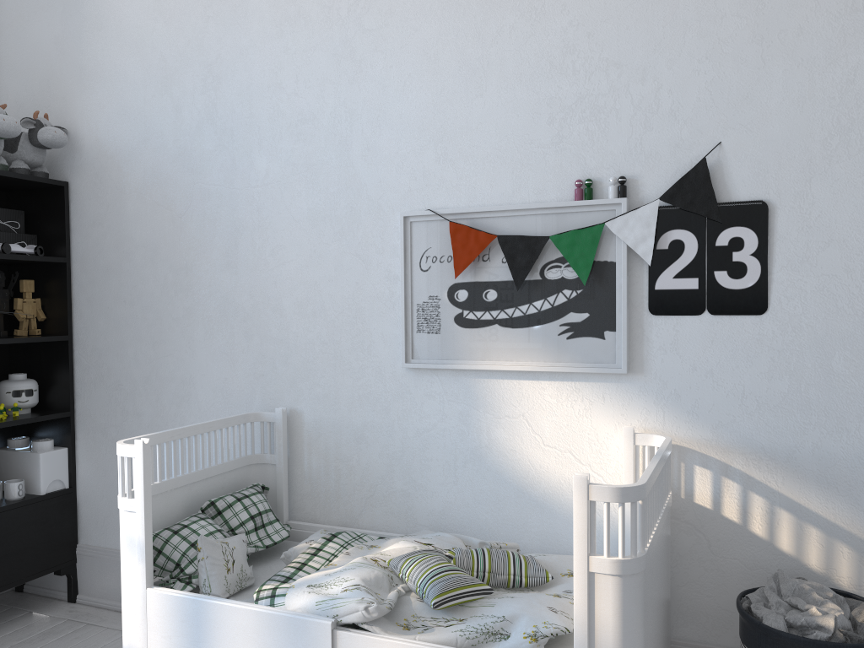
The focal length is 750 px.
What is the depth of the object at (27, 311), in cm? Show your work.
Edges: (29, 279), (30, 336)
Actual size ≈ 22.2 cm
Size in the image = sqrt((30 - 29)^2 + (336 - 279)^2) = 57 px
Depth = focal length * actual size / size in the image = 750 * 22.2 / 57 = 292.1 cm
